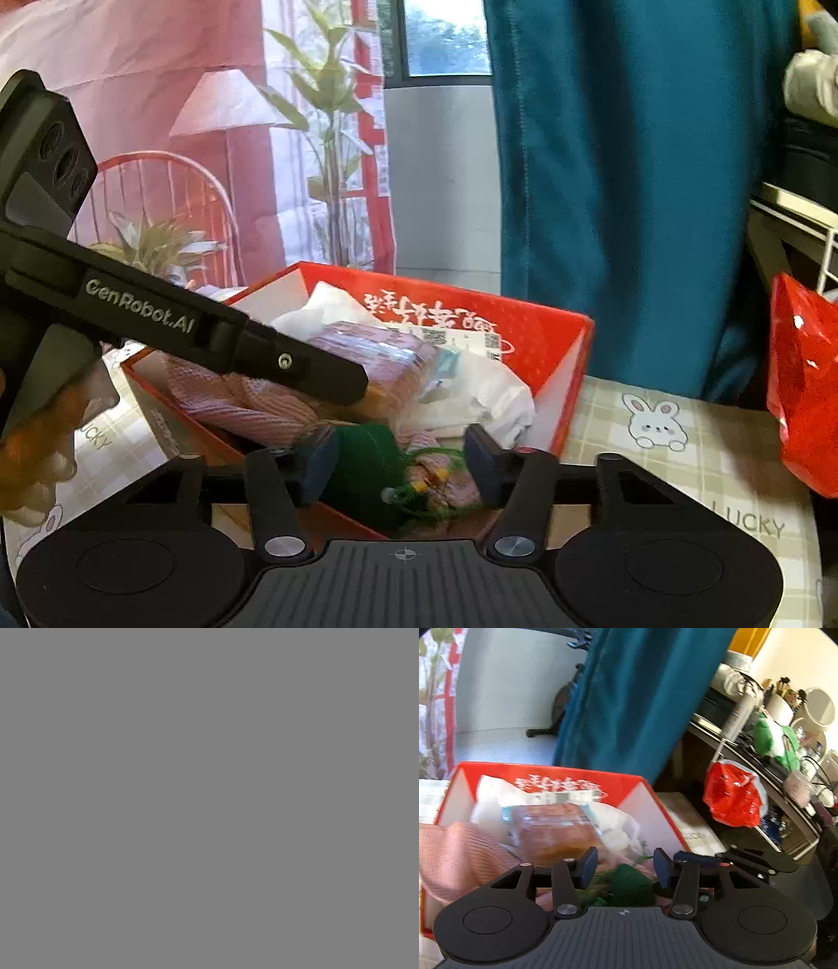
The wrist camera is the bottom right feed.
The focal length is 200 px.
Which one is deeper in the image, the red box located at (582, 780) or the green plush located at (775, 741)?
The green plush, I'd say.

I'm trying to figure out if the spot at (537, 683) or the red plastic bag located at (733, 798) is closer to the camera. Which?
It looks like the red plastic bag located at (733, 798) is nearer.

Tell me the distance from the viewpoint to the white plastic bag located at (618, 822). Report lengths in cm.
Roughly 28.7 centimeters.

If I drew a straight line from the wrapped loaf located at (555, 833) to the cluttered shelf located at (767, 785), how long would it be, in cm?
My estimate is 45.9 centimeters.

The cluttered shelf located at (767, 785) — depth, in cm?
Around 37.7 centimeters.

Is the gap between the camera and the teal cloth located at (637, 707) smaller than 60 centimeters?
yes

